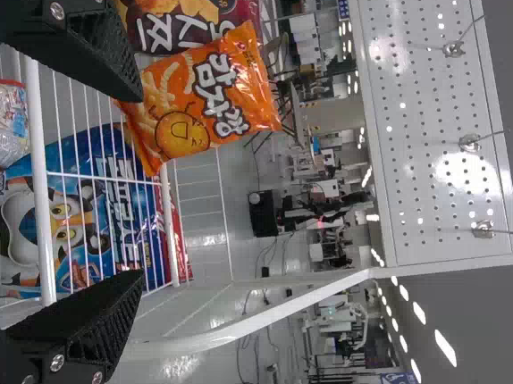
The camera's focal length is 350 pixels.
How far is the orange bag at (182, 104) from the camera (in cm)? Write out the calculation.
Actual span ≈ 21.6 cm
Endpoints: (128, 124), (266, 74)
Span in pixels = √((266 − 128)² + (124 − 74)²) = 147 px
Depth = focal length × actual span / span in pixels = 350 × 21.6 / 147 = 51.4 cm
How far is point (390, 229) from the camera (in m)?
0.515
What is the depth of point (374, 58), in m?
0.540
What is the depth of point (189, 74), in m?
0.491
